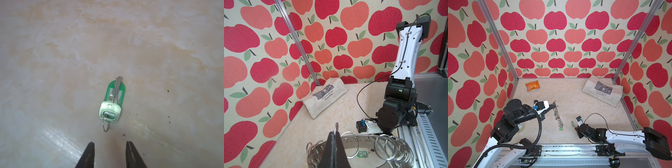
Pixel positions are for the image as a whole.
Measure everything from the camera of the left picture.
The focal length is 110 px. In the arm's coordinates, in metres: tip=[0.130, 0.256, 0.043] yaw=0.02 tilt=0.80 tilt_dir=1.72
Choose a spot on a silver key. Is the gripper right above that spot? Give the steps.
Silver key: pixel (111, 101)
Spot straight below the gripper: (112, 142)
Gap right in the picture ≈ 0.000 m
Gap up in the picture ≈ 0.042 m
Picture right, in the arm's axes = (cos(yaw), sin(yaw)) = (cos(0.02), sin(0.02)) = (1.000, 0.020)
Picture up, in the arm's axes = (-sin(yaw), cos(yaw)) = (-0.020, 1.000)
Move = gap right · picture right + gap up · picture up = 0.000 · (1.000, 0.020) + 0.042 · (-0.020, 1.000) = (-0.001, 0.042) m
Target = tip + move = (0.130, 0.256) + (-0.001, 0.042) = (0.129, 0.298) m
Length of the move = √((-0.001)² + 0.042²) = 0.042 m
Lined up (within 0.02 m)? 0.042 ≥ 0.02, so no
